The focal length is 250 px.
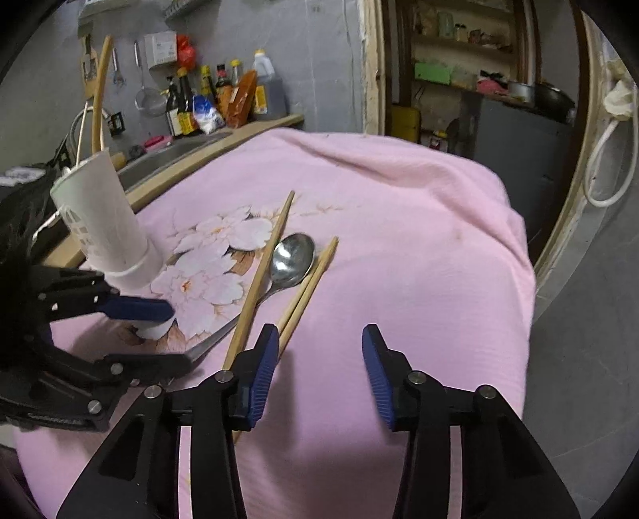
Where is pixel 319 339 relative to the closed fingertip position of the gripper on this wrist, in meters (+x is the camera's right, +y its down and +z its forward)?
(0.001, 0.008, 0.017)

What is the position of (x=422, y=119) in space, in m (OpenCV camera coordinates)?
(0.794, -1.106, 1.485)

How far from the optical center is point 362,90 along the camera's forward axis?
1.887ft

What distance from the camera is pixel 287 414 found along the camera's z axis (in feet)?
0.371

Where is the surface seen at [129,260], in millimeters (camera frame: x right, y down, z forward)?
(-173, -5, 178)

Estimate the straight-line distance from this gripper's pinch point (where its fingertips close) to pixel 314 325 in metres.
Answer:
0.025

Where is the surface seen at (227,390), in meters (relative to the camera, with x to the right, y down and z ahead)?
(-0.030, 0.042, 0.072)

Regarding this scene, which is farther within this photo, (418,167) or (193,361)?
(418,167)

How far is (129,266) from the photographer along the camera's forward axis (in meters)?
0.180

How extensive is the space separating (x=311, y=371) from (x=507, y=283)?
0.166 m

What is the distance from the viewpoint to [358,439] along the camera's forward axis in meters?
0.099

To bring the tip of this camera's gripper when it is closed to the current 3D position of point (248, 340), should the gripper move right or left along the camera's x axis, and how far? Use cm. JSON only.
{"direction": "left", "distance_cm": 4.6}

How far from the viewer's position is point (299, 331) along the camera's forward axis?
0.152 metres

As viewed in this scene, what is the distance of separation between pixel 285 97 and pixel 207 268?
0.738 m

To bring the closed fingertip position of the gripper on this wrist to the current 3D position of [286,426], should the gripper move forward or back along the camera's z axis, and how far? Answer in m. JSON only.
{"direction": "back", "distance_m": 0.021}

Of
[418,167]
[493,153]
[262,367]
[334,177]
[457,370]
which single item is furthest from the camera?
[493,153]

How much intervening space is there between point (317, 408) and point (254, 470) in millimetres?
50

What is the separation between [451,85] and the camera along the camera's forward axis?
1182 mm

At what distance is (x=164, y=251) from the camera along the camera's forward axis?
0.227m

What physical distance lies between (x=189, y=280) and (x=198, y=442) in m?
0.165

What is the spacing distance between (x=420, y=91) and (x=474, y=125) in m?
0.944

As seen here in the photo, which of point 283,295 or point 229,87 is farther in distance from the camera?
point 229,87

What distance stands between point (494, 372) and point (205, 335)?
7.45 inches

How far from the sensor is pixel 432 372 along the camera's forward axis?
11.8 centimetres

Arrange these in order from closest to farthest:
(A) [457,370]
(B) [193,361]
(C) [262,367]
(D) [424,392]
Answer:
(D) [424,392] → (C) [262,367] → (A) [457,370] → (B) [193,361]

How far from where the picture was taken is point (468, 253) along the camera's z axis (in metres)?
0.180

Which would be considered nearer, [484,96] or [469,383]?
[469,383]
